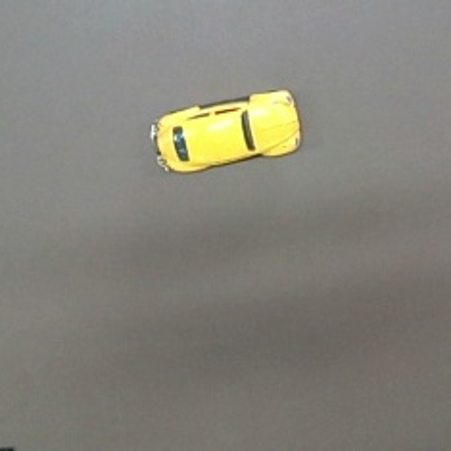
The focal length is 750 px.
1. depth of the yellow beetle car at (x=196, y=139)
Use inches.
I'd say 21.2 in.
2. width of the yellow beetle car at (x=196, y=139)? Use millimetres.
The yellow beetle car at (x=196, y=139): about 45 mm.
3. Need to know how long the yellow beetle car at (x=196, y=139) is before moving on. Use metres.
Probably 0.110 m.
